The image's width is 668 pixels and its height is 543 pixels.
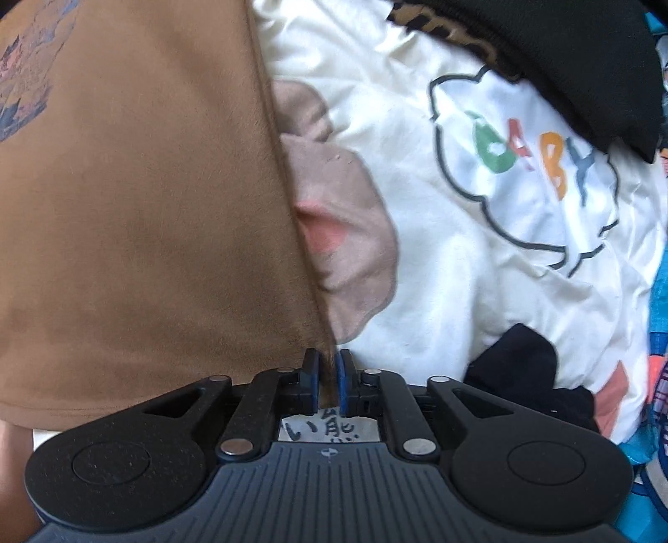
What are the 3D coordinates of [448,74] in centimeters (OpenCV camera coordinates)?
(7.1, -12.5, 14.7)

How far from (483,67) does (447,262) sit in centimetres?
13.0

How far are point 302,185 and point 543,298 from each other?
161mm

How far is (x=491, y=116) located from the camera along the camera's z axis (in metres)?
0.152

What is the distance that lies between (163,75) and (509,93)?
21.7 centimetres

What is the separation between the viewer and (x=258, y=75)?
0.459ft

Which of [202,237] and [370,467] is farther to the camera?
[202,237]

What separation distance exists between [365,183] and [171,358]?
0.133 m

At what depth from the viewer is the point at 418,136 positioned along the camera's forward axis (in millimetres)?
148

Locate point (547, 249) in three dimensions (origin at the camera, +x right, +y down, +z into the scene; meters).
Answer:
(0.135, -0.020, 0.158)

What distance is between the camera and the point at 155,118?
0.455 feet

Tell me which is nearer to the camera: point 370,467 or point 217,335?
point 370,467

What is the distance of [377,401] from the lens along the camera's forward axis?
8.8 cm

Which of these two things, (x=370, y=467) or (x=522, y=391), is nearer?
(x=370, y=467)

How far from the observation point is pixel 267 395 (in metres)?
0.078

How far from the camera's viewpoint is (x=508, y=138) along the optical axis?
155 mm

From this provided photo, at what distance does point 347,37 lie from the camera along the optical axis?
143mm

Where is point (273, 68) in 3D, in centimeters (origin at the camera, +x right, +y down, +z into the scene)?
(-3.4, -12.4, 14.7)

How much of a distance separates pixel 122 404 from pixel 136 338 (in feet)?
0.149

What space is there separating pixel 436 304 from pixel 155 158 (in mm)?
172

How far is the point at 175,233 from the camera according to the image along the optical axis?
14.5 cm
